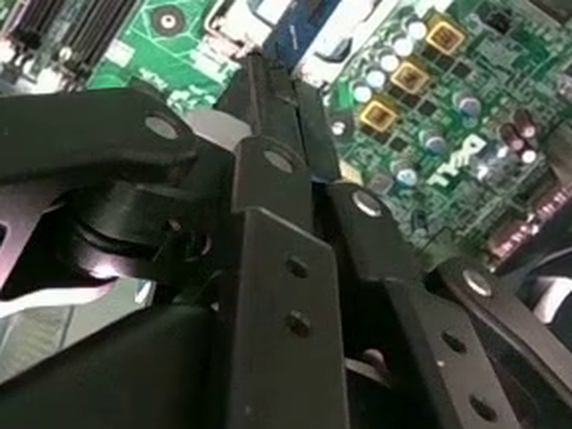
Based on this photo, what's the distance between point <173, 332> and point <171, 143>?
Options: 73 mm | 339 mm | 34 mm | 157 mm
34 mm

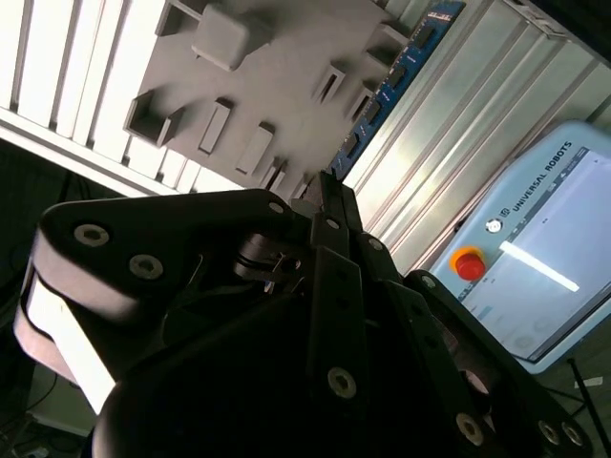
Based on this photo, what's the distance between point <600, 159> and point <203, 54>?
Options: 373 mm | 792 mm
373 mm

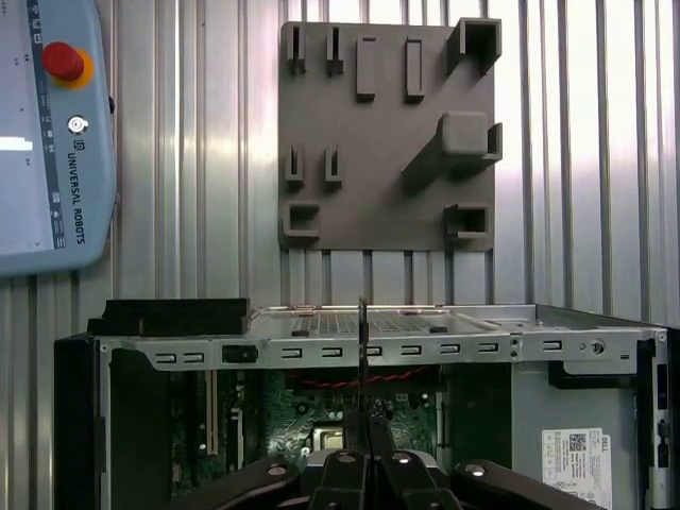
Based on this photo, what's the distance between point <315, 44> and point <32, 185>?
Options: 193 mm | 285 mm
285 mm

